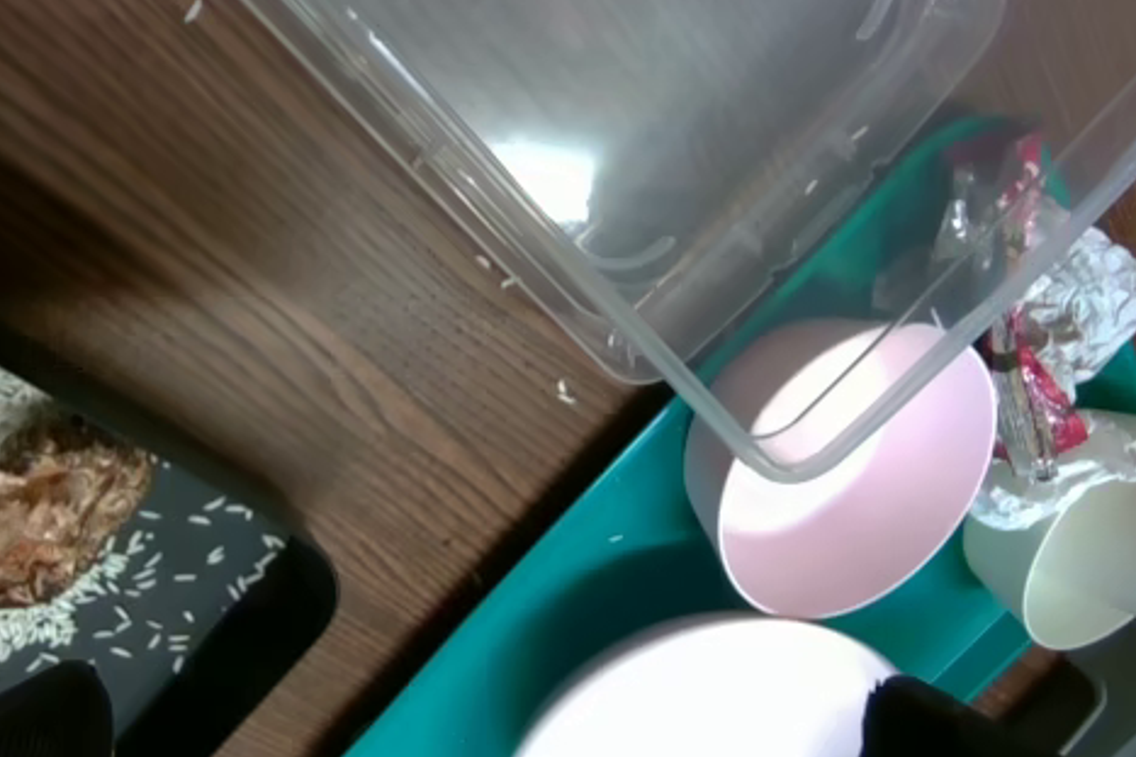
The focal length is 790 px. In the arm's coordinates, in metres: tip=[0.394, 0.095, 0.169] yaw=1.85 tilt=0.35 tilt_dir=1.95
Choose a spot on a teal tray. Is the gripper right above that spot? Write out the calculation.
Teal tray: pixel (619, 570)
Spot straight below the gripper: (296, 317)
Gap right in the picture: about 0.121 m
Gap up in the picture: about -0.119 m
Picture right, in the arm's axes = (cos(yaw), sin(yaw)) = (cos(1.85), sin(1.85)) = (-0.276, 0.961)
Picture up, in the arm's axes = (-sin(yaw), cos(yaw)) = (-0.961, -0.276)
Move = gap right * picture right + gap up * picture up = 0.121 * (-0.276, 0.961) + (-0.119) * (-0.961, -0.276) = (0.081, 0.149) m
Target = tip + move = (0.394, 0.095) + (0.081, 0.149) = (0.475, 0.244) m
Distance to move = sqrt(0.081^2 + 0.149^2) = 0.170 m
Lined up (within 0.02 m)? 0.170 >= 0.02, so no
